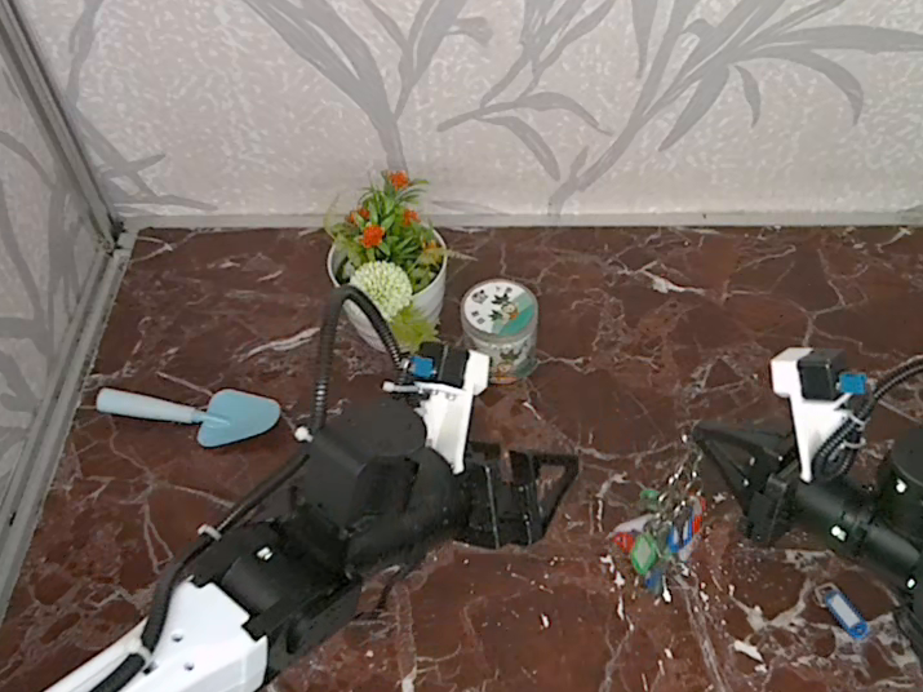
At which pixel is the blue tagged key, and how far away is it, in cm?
(835, 603), 91.1 cm
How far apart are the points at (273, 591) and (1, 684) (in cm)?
48.4
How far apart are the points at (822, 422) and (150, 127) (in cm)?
88.4
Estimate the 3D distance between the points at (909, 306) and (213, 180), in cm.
89.5
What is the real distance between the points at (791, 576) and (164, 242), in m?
0.857
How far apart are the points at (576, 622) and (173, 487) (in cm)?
44.1
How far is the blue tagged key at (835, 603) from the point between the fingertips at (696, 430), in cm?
27.5
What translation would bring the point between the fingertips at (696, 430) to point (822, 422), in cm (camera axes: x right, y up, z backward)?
7.4, 1.8, 9.4
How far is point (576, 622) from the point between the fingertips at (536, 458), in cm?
22.5
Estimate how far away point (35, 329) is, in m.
1.141
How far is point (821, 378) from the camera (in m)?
0.666
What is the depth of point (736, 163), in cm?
122.5
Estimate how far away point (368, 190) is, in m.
1.044
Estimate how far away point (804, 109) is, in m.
1.171
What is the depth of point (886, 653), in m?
0.881
